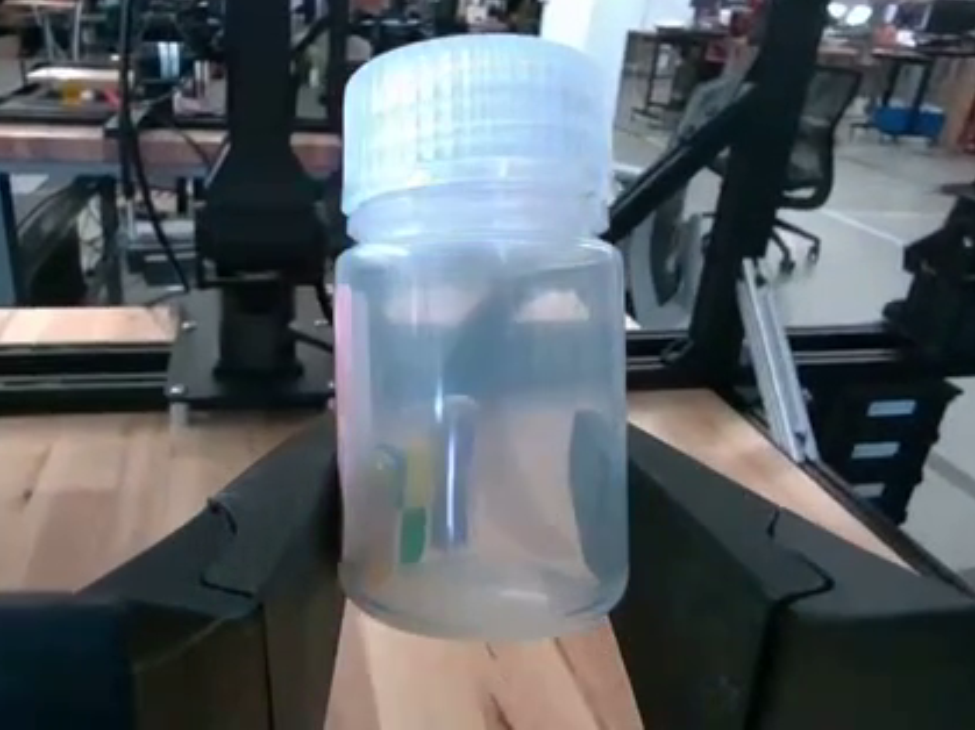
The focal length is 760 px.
Q: Is the bottle skinnier than 60 millimeters?
A: yes
Q: As the camera sees it, how much left or right, up or down, and forward or back does the white cap at (471, 105) need to travel to get to the bottle at (478, 275)?
A: right: 1 millimeter, down: 19 millimeters and back: 3 millimeters
